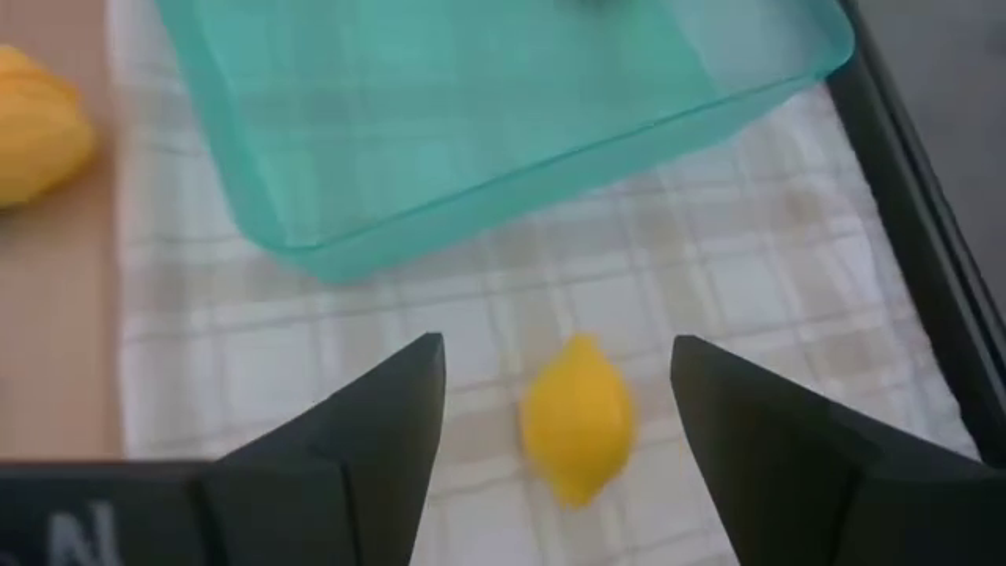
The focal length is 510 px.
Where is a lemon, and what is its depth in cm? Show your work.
Pixel: (577, 415)
Endpoints: (535, 379), (623, 467)
Apparent size = sqrt((623 - 535)^2 + (467 - 379)^2) = 124 px
Real size: about 4.3 cm
Distance = focal length * real size / apparent size = 510 * 4.3 / 124 = 17.7 cm
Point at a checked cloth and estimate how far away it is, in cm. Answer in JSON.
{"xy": [739, 269], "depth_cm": 25.1}
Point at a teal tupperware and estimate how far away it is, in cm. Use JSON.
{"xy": [470, 109], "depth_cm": 24.6}
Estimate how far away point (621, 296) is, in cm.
23.5
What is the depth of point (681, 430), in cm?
22.0
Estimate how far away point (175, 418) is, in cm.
17.7
